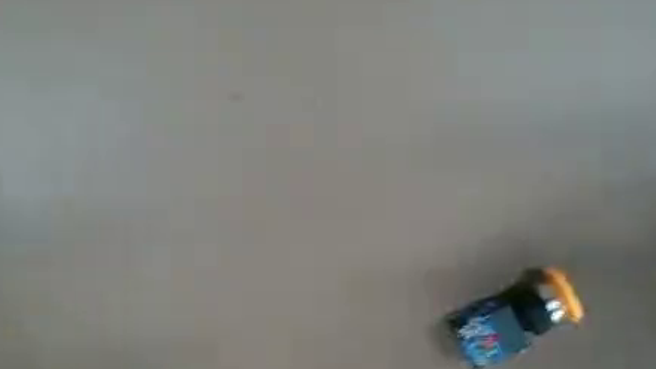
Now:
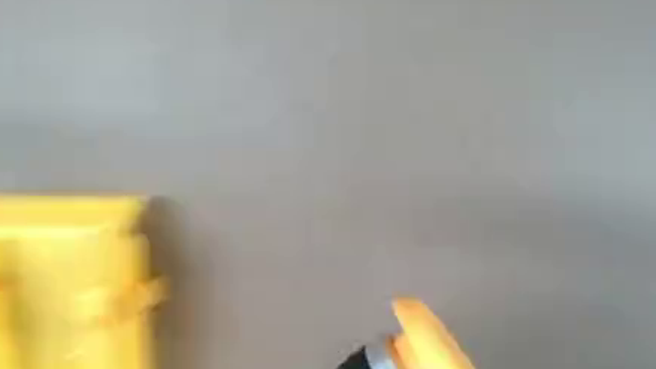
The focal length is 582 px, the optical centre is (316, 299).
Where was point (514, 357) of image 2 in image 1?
[135, 343]
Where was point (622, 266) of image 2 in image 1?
[183, 242]
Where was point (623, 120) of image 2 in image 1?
[125, 124]
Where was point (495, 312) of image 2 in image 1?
[101, 312]
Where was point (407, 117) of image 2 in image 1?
out of view
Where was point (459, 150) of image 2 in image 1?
[8, 189]
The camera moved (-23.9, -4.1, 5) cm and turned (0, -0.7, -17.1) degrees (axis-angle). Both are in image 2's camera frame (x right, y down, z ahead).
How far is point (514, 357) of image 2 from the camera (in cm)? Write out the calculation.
Same point in image 1: (135, 343)
Lens distortion: small
Corrected for the turn = (135, 343) rotated by (0, 0.7, 17.1) degrees = (138, 289)
Shift in x = 138 - 514 = -376 px
Pixels from centre = 138 - 316 = -178 px
Depth = (focal length * move right - pixels from centre * move ahead) / shift = (582 * (-23.9) - (-178) * 5) / (-376) = (-13909.8 - (-890)) / (-376) = -13019.8 / (-376) = 34.6 cm
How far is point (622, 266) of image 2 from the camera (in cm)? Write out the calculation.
Same point in image 1: (183, 242)
Lens distortion: small
Corrected for the turn = (183, 242) rotated by (0, 0.7, 17.1) degrees = (213, 207)
Shift in x = 213 - 622 = -409 px
Pixels from centre = 213 - 316 = -103 px
Depth = (focal length * move right - pixels from centre * move ahead) / shift = (582 * (-23.9) - (-103) * 5) / (-409) = (-13909.8 - (-515)) / (-409) = -13394.8 / (-409) = 32.8 cm
